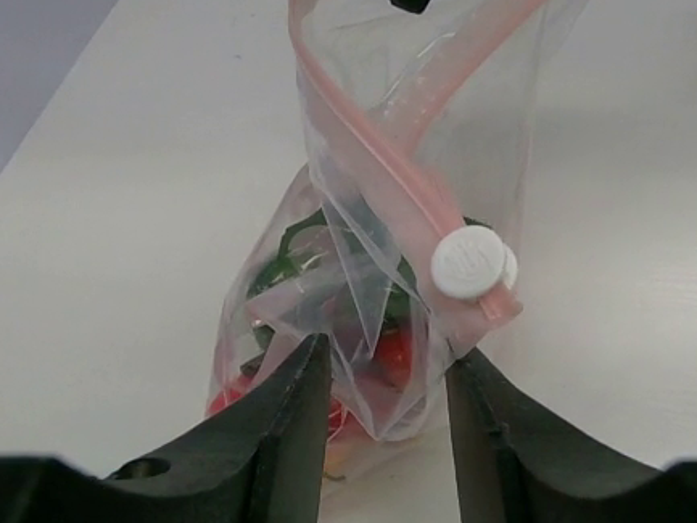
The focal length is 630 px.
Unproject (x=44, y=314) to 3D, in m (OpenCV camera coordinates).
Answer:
(-0.247, 0.044, 0.531)

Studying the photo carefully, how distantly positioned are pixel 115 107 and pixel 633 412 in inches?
22.06

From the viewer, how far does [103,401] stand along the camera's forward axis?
18.21 inches

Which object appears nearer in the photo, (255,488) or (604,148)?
(255,488)

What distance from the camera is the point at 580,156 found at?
0.428 m

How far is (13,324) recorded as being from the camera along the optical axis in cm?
53.8

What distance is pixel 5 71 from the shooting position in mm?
655

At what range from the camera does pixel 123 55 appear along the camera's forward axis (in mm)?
701

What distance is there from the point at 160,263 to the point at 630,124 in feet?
1.221

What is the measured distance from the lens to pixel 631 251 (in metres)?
0.377

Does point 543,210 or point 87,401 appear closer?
point 543,210

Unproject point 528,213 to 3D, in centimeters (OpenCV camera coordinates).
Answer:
(12.3, -3.3, 41.8)

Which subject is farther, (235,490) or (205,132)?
(205,132)

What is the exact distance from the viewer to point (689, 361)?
1.087 ft

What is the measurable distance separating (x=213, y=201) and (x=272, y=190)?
5.4 centimetres

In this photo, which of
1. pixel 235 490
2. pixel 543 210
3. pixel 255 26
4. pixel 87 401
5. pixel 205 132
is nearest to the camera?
pixel 235 490

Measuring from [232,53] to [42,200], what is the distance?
228mm

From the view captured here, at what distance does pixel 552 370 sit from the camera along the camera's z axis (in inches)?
14.03

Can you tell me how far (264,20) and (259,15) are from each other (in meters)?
0.013

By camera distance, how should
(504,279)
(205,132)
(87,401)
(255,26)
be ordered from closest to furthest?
(504,279), (87,401), (205,132), (255,26)

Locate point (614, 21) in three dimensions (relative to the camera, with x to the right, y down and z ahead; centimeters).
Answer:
(21.0, -19.0, 48.2)

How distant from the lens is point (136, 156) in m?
0.599

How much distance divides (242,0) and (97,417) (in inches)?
17.76
